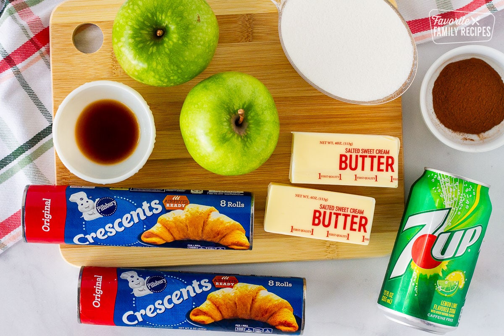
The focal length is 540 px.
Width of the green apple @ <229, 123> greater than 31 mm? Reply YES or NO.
YES.

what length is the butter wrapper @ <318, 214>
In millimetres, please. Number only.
81

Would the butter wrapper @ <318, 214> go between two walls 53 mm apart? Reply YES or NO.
YES.

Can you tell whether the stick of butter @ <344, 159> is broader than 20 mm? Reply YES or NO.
YES.

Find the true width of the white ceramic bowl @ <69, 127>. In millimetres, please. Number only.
77

